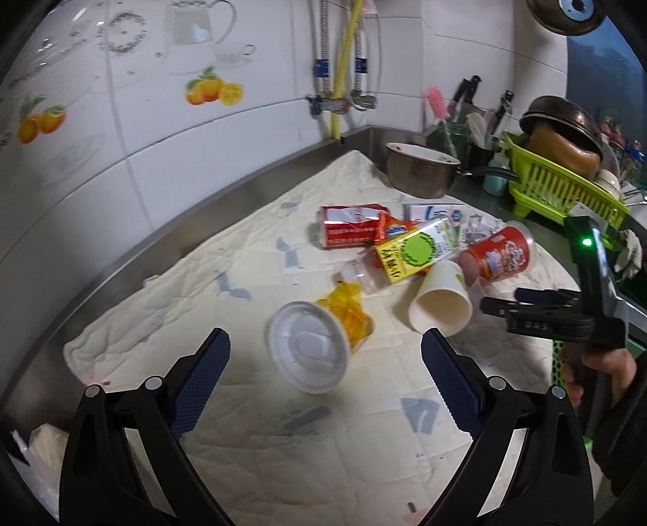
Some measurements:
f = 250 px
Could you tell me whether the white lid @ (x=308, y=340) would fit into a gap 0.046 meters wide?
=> no
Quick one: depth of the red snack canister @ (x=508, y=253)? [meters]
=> That's 0.285 meters.
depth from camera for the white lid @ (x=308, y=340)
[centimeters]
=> I'd estimate 24.6 centimeters.
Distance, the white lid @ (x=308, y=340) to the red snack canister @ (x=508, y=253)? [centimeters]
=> roughly 29.6 centimeters
